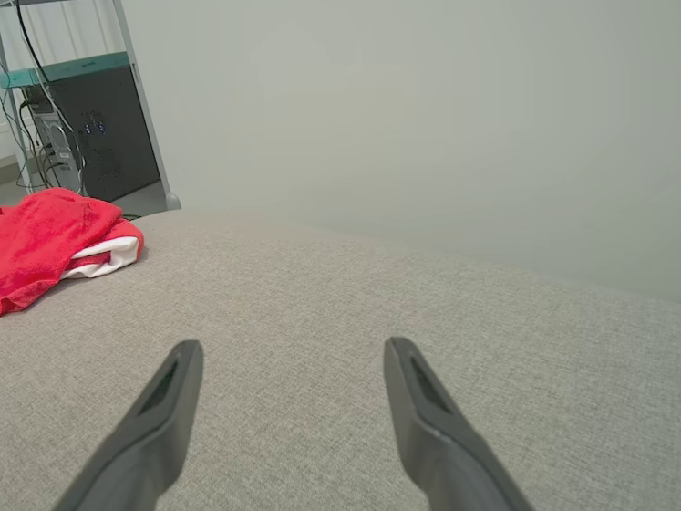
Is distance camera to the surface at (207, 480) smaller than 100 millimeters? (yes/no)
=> No
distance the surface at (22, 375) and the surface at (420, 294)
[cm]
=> 27.2 centimeters
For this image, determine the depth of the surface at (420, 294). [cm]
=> 32.5 centimeters
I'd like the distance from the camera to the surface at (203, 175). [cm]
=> 95.3 centimeters
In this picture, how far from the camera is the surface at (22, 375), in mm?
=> 257 millimeters
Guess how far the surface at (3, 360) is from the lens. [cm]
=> 27.4 centimeters
